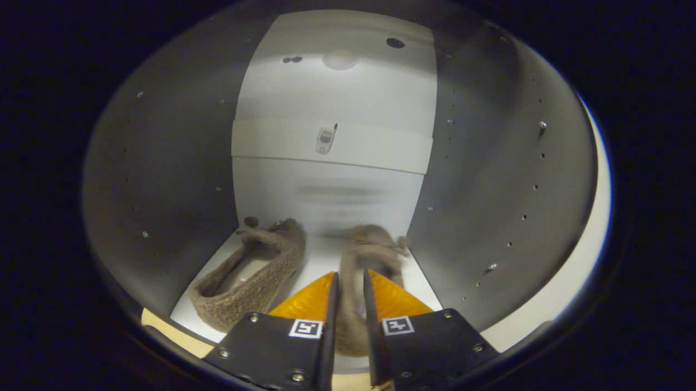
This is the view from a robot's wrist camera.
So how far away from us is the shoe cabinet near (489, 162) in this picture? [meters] 0.145 m
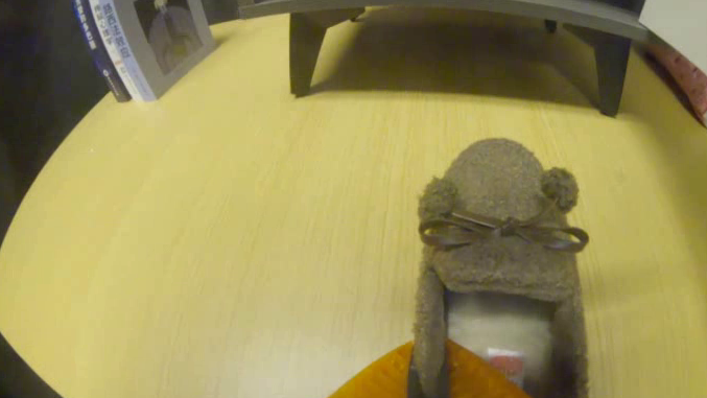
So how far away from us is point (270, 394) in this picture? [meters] 0.171 m
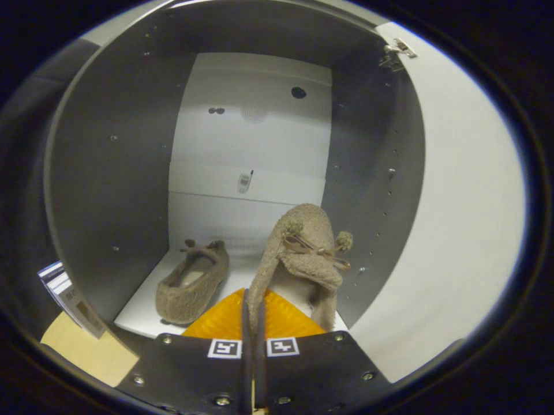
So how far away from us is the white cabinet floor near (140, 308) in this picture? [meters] 0.176 m
